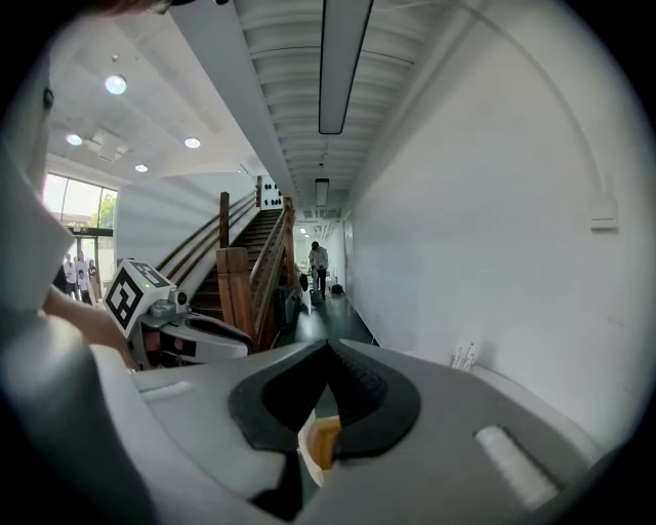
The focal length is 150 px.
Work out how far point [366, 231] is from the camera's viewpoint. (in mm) 2274 millimeters
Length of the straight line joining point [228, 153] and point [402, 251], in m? 6.495 meters
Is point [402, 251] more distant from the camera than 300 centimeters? no
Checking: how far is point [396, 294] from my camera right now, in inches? 55.1 inches
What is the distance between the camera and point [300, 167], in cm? 226.4 centimeters
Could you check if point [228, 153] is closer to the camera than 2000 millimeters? no
